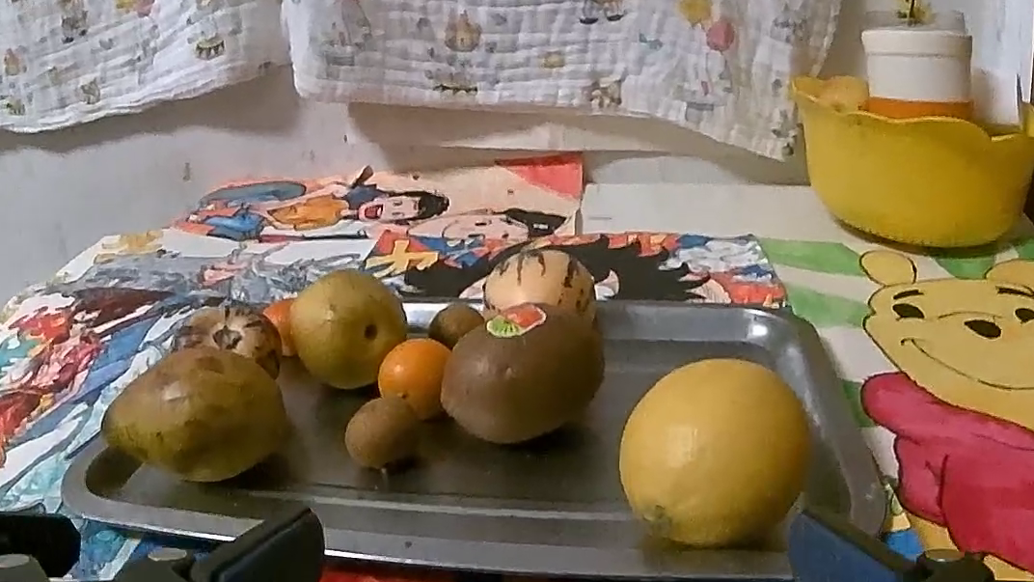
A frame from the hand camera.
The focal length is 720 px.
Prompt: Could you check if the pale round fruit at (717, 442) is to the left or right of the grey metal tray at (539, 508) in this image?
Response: Right.

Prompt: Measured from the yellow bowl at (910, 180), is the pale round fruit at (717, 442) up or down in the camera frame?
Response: Down.

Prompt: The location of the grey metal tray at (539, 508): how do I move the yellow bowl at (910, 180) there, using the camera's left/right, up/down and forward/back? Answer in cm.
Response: Left by 23.5 cm, down by 16.1 cm, back by 17.5 cm.

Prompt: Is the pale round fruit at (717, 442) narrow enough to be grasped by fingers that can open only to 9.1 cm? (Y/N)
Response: Y.

